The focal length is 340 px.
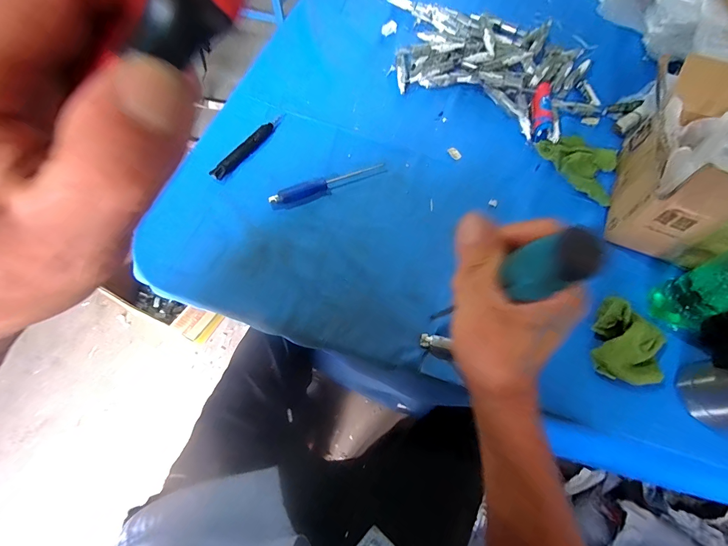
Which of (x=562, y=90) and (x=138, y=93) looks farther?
(x=562, y=90)

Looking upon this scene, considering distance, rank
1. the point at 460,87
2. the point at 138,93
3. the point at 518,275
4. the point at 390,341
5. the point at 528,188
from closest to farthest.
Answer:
the point at 138,93
the point at 518,275
the point at 390,341
the point at 528,188
the point at 460,87

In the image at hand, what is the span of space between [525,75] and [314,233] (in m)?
0.503

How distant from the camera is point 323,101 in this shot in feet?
2.034

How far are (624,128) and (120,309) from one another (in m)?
1.366

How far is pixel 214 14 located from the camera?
94 millimetres

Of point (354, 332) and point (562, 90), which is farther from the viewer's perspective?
point (562, 90)

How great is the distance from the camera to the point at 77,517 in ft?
2.937

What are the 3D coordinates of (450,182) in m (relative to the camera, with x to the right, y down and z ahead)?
(0.138, -0.144, 0.542)

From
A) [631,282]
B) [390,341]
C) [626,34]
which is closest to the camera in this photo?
[390,341]

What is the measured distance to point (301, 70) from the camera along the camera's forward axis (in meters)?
0.651

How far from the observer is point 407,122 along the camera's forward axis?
0.601m

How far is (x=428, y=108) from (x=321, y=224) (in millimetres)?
307

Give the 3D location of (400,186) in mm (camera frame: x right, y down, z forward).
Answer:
(58, -138, 538)

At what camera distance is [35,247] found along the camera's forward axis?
9.5cm

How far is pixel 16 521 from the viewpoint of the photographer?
84.2 centimetres

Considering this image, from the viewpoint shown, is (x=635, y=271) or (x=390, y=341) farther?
(x=635, y=271)

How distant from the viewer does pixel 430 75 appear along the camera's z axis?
638mm

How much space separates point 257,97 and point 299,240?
0.989 ft

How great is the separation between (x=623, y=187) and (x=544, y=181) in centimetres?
10.5

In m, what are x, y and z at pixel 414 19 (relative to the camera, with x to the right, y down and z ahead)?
(0.108, -0.544, 0.726)

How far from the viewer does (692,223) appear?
0.420m

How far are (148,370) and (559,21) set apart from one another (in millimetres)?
1392
